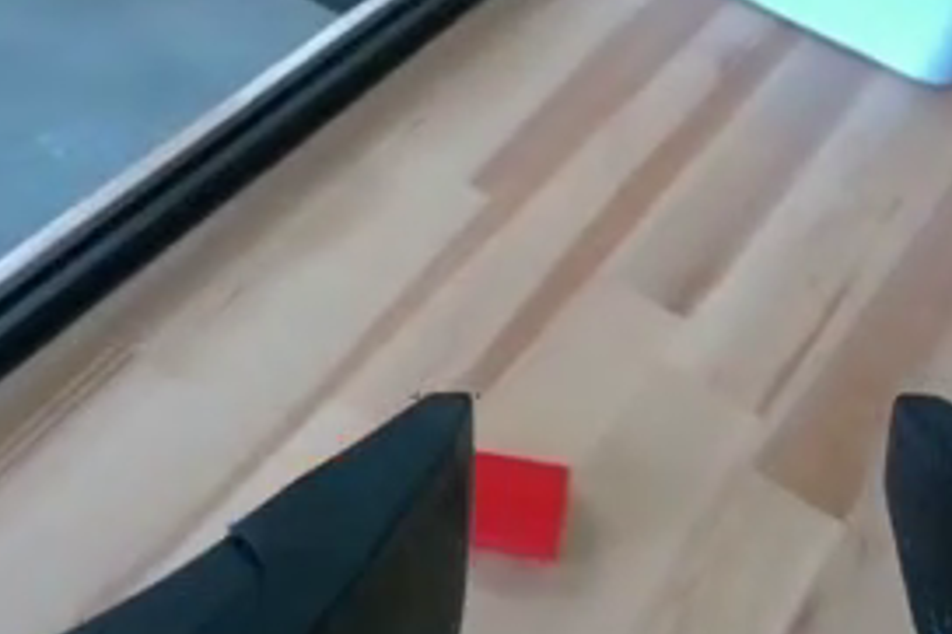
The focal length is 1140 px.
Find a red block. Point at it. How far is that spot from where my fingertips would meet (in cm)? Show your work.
Where the fingertips would meet: pixel (701, 454), depth ≈ 11.0 cm
Red block: pixel (523, 488), depth ≈ 38.6 cm
Ahead = object depth − fingertip depth = 38.6 − 11.0 = 27.6 cm
Right of the fingertips ≈ -3.5 cm
Down from the fingertips ≈ 6.0 cm
Distance = √(ahead² + right² + down²) = √(27.6² + (-3.5)² + 6.0²) = 28.5 cm
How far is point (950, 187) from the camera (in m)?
0.533
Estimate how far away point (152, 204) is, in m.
0.448
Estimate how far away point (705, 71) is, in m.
0.569
